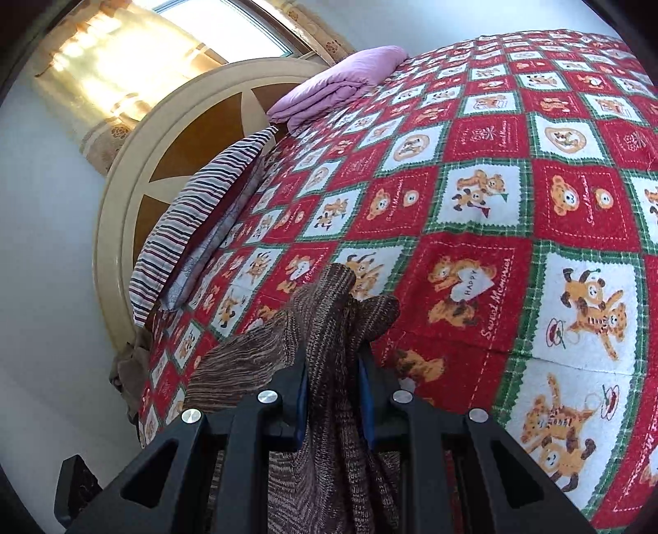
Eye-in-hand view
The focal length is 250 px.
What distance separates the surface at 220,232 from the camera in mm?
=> 591 mm
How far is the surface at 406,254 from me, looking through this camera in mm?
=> 191 mm
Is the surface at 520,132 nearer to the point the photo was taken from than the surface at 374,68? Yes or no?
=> yes
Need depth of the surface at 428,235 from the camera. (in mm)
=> 186 mm
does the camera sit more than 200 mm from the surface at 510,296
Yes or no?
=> no
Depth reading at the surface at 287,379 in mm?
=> 91 mm
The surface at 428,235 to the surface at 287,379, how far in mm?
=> 152 mm
